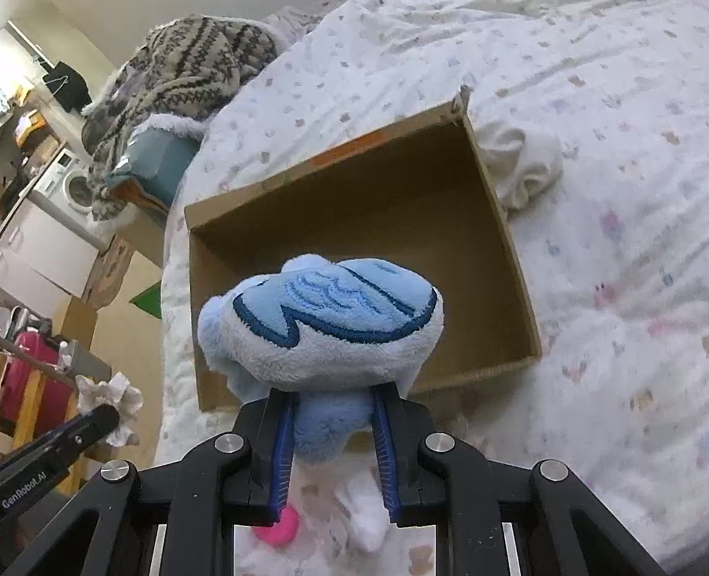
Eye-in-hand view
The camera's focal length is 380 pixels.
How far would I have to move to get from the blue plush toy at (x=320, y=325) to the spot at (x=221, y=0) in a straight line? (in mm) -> 1816 mm
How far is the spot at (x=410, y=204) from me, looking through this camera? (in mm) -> 369 mm
